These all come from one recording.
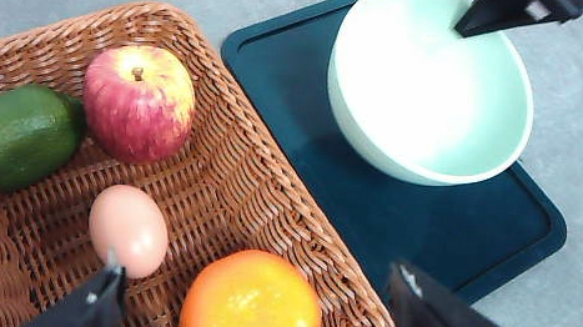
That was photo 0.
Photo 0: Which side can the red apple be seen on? left
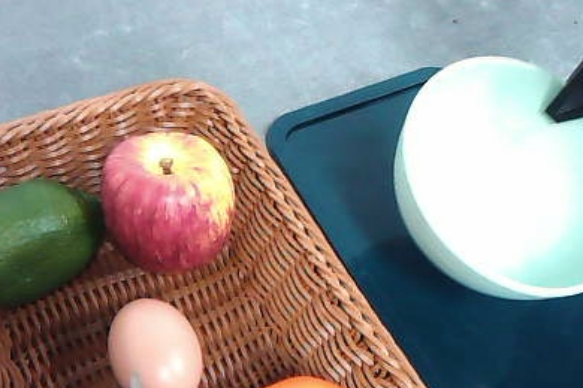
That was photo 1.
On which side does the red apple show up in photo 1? left
